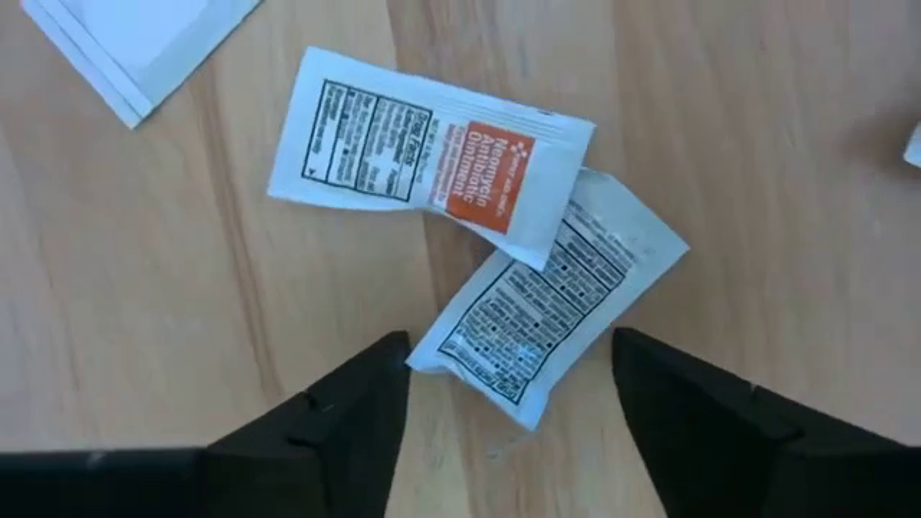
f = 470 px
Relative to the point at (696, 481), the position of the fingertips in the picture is higher.
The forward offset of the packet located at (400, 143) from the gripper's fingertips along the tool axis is 0.7 cm.
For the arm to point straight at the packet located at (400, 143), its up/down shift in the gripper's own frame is 4.5 cm up.
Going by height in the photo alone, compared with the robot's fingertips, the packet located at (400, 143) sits higher.
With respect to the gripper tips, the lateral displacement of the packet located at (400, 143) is 2.4 cm to the left.
